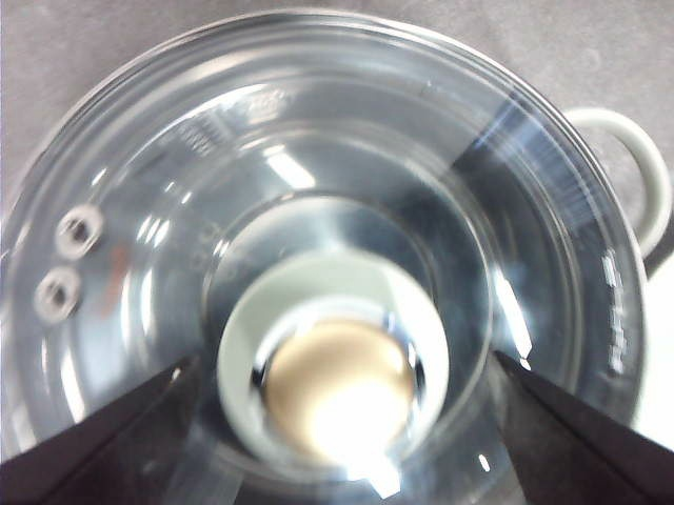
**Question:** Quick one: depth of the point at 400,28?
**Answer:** 6.8 in

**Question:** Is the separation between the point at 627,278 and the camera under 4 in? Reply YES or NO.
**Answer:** NO

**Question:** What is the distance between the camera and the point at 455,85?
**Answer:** 7.3 in

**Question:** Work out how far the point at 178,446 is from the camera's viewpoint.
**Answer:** 4.4 in

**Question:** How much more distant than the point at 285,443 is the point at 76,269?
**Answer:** 2.4 in

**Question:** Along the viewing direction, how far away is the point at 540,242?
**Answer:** 8.3 in

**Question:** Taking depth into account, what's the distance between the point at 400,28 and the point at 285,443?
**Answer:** 5.6 in

